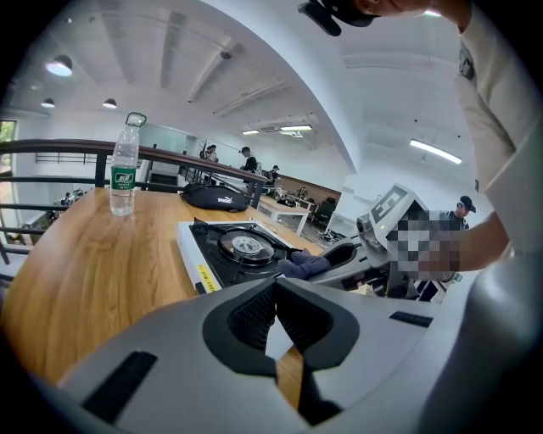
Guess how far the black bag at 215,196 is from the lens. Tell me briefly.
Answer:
The z-distance from the camera to the black bag at 215,196 is 24.9 inches.
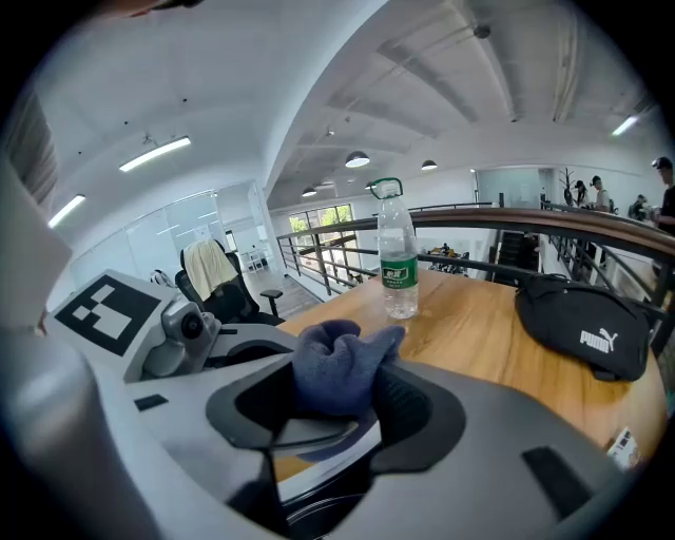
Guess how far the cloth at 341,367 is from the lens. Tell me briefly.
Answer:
The z-distance from the camera to the cloth at 341,367 is 2.9 inches.
